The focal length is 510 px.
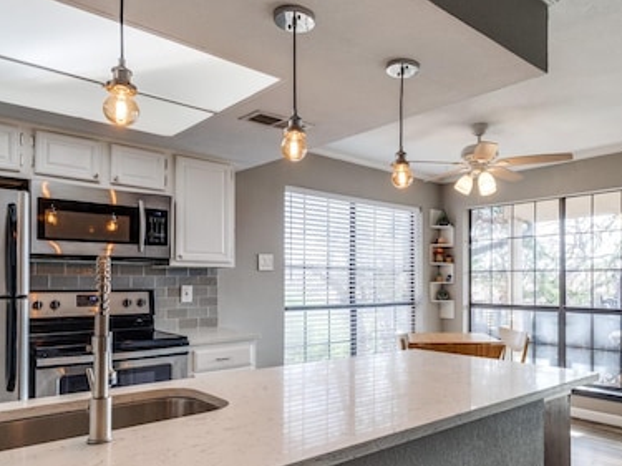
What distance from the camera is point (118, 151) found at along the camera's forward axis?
11.0 feet

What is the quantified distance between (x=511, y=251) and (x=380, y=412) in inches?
161

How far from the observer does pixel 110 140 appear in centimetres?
334

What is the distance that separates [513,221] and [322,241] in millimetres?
1993

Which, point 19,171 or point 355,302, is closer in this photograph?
point 19,171

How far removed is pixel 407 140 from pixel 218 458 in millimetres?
3465

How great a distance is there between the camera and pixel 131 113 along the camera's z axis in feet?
5.42

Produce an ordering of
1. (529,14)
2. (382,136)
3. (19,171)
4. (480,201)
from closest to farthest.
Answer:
1. (529,14)
2. (19,171)
3. (382,136)
4. (480,201)

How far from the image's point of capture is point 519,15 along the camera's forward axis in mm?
1904

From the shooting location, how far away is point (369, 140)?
13.9 ft

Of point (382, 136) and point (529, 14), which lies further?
point (382, 136)

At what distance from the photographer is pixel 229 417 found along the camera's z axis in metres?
1.37

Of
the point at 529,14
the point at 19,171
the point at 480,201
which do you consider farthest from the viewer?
the point at 480,201

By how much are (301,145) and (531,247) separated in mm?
3699

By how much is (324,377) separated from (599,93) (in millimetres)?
2504

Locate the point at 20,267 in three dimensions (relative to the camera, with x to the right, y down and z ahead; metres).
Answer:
(-1.43, 0.19, 2.78)

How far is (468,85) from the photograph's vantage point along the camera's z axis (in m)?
2.23

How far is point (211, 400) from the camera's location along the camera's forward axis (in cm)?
159

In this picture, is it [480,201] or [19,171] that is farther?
[480,201]

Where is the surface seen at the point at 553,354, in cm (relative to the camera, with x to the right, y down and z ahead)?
(233, 116, 458)

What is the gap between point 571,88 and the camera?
2.97 meters

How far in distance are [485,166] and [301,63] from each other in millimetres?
1704

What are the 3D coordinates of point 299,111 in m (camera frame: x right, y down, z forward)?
(-0.04, -0.60, 2.67)
